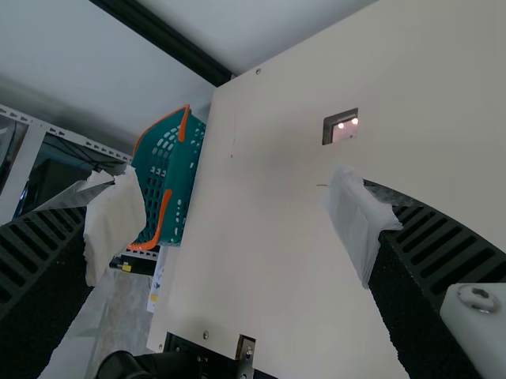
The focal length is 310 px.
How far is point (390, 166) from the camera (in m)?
0.408
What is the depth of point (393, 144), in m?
0.414
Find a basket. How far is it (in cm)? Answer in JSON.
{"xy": [171, 132], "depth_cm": 93.9}
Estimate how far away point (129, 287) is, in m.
2.392
